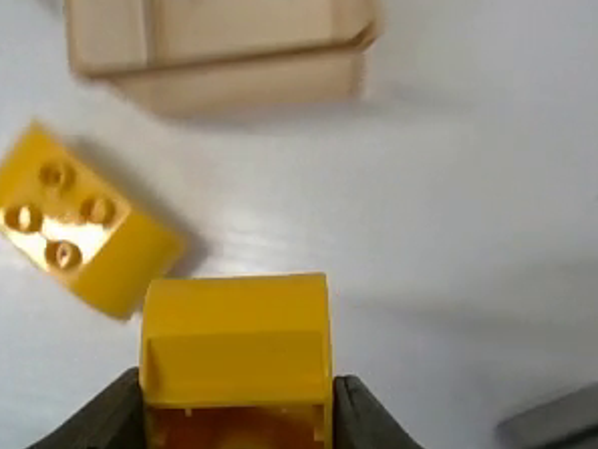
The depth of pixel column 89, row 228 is 23.0 cm.
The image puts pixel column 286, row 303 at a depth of 12.5 cm.
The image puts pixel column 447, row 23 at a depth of 26.5 cm.
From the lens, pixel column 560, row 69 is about 26.0 cm away.
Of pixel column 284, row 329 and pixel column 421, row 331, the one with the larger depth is pixel column 421, row 331.
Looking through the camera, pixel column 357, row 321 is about 25.9 cm away.
